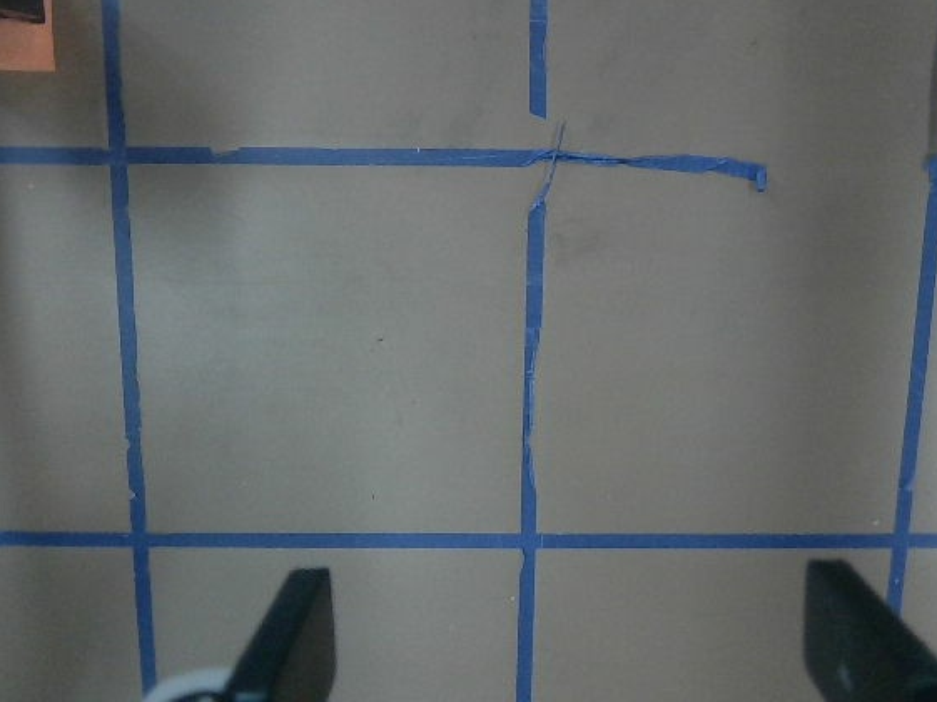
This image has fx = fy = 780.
Relative to my fingers, the orange block is on my left.
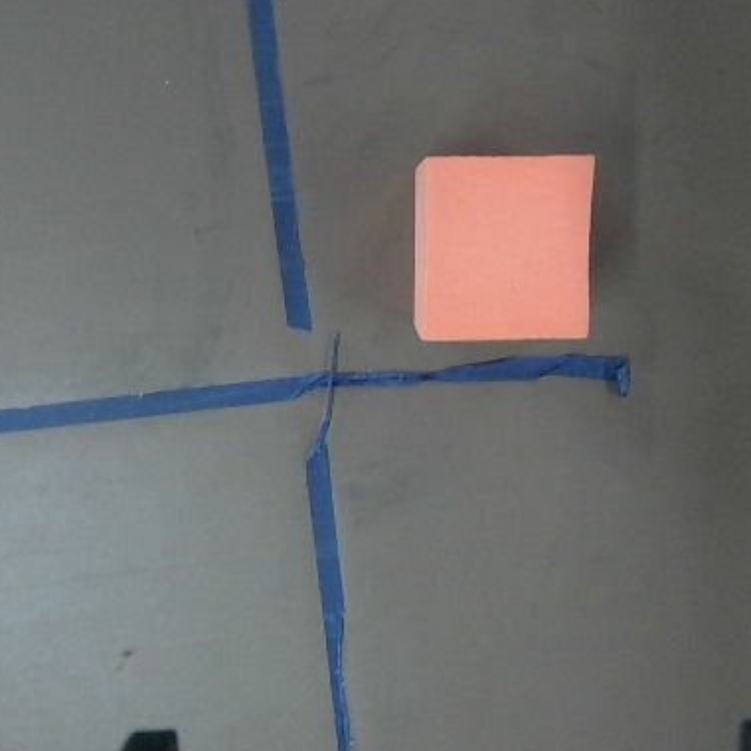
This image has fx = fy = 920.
Relative to my fingers, the orange block is on my right.
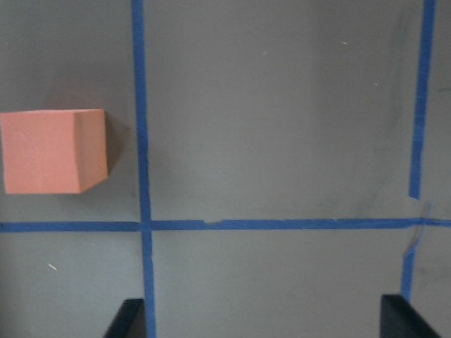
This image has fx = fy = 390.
Relative to my fingers, the orange block is on my left.
